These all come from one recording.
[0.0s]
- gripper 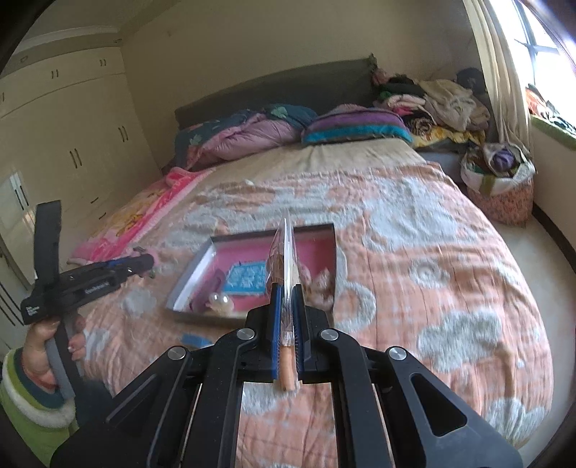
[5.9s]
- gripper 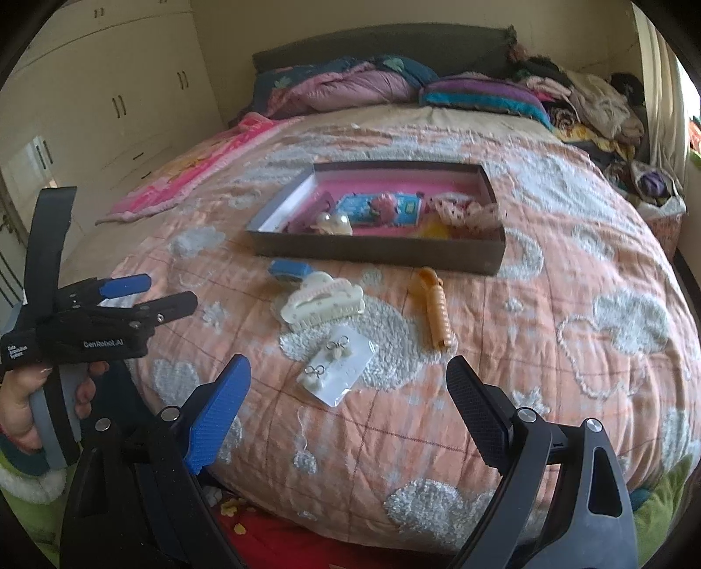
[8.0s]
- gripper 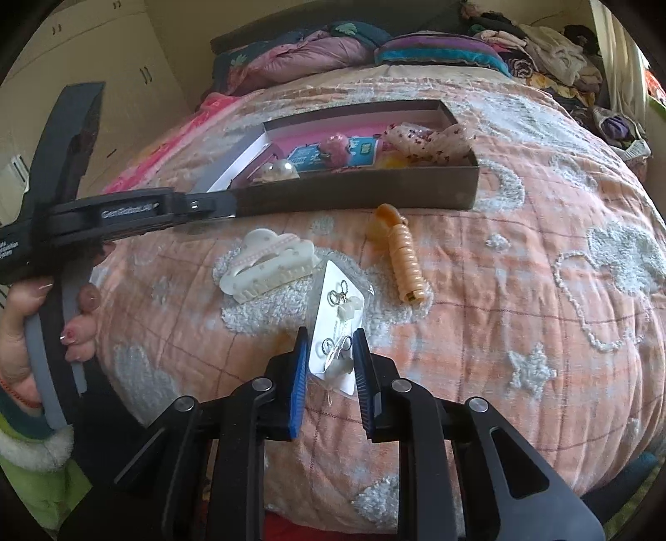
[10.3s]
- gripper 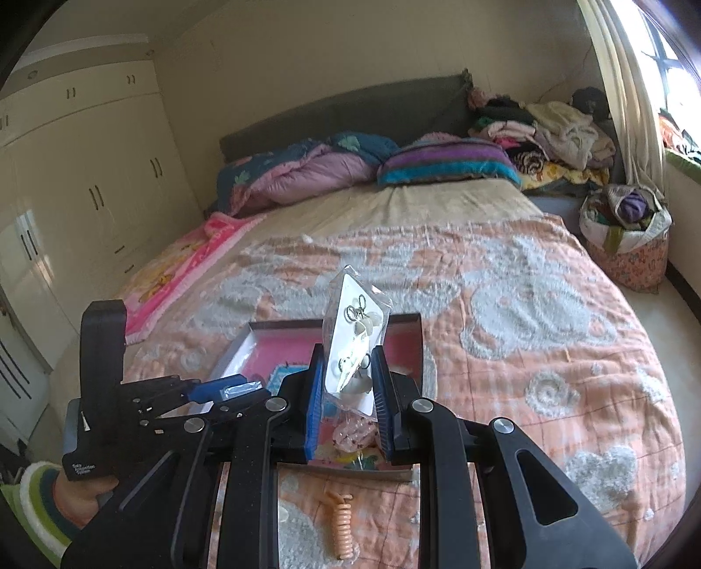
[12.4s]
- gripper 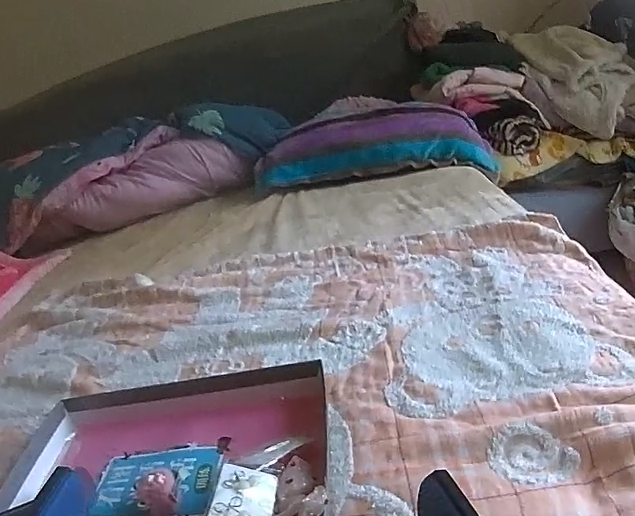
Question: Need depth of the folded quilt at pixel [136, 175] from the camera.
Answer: Roughly 139.2 cm from the viewpoint.

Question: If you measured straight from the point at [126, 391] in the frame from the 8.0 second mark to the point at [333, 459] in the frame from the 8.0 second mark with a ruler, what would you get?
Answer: approx 23.0 cm

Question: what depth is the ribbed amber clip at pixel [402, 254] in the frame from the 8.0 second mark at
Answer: It's 16.8 cm away.

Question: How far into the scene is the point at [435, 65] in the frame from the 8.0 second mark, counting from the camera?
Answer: Its depth is about 77.1 cm.

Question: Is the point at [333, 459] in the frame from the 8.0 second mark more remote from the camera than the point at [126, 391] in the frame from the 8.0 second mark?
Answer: No.

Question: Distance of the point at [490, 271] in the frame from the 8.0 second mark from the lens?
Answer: Around 15.3 cm.

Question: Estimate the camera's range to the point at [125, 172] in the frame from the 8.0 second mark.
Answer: Approximately 77.3 cm.

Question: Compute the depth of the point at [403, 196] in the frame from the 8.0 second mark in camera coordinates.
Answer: 20.0 cm.

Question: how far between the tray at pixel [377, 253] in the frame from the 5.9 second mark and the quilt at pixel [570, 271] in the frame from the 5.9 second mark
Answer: Around 22.9 cm.

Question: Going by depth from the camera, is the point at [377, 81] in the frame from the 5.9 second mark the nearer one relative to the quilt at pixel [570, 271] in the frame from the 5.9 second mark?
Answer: No.

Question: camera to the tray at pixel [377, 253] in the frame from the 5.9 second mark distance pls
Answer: I'd say 27.7 cm.

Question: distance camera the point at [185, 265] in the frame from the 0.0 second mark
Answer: Maybe 51.0 cm.

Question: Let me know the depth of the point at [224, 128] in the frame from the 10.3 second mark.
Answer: Roughly 208.8 cm from the viewpoint.

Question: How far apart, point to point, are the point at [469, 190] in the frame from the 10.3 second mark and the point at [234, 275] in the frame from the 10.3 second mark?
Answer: About 85.8 cm, straight-line.

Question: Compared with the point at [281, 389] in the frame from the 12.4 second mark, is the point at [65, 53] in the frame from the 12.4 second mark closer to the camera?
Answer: No.

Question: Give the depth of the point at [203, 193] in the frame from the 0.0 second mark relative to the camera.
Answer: Roughly 96.1 cm from the viewpoint.

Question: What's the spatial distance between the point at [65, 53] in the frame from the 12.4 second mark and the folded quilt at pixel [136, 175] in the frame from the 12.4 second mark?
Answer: I get 134.6 cm.

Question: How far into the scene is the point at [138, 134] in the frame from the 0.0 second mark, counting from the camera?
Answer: The point at [138, 134] in the frame from the 0.0 second mark sits about 225.6 cm away.

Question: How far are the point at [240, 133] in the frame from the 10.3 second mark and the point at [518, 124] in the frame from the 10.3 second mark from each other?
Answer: Best guess: 219.0 cm.

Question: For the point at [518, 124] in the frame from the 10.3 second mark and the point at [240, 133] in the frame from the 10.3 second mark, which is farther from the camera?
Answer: The point at [240, 133] in the frame from the 10.3 second mark is more distant.

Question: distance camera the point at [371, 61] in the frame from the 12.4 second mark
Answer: 198.6 cm from the camera.

